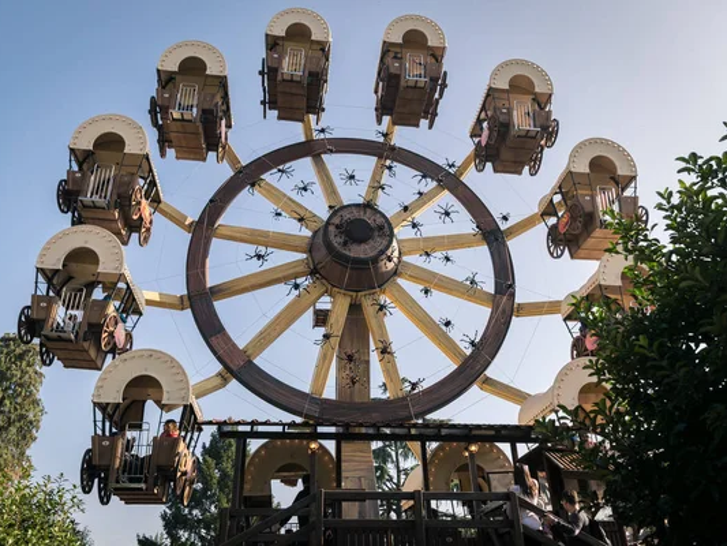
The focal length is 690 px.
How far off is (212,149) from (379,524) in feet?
31.2

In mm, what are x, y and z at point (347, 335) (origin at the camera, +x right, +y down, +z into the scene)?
(-352, 1324, 14715)

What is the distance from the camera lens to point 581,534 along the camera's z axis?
28.8ft

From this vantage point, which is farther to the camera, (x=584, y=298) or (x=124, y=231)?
(x=124, y=231)

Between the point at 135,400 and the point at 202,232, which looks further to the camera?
the point at 202,232

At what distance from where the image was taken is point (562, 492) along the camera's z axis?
11672mm

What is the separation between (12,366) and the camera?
86.6ft

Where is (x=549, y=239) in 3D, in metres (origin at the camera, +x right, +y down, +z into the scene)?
(4.31, -0.78, 16.15)

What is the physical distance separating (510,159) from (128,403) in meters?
9.96

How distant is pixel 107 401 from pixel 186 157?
6.17m

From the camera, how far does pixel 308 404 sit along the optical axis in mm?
12829

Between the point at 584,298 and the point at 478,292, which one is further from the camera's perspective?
the point at 478,292

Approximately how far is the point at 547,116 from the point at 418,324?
5.59 m

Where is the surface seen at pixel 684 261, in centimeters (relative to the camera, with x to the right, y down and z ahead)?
(265, -10, 577)

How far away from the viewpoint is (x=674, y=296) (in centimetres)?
590

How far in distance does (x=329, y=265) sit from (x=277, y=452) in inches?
168

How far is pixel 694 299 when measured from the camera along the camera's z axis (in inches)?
227

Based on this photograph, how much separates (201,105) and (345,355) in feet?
20.2

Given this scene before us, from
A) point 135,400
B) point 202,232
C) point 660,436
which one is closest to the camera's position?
point 660,436

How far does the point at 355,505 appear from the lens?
12204 millimetres

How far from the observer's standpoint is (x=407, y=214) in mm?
16221

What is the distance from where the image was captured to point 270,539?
8659mm

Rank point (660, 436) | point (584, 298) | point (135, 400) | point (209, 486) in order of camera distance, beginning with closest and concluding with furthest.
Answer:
1. point (660, 436)
2. point (584, 298)
3. point (135, 400)
4. point (209, 486)
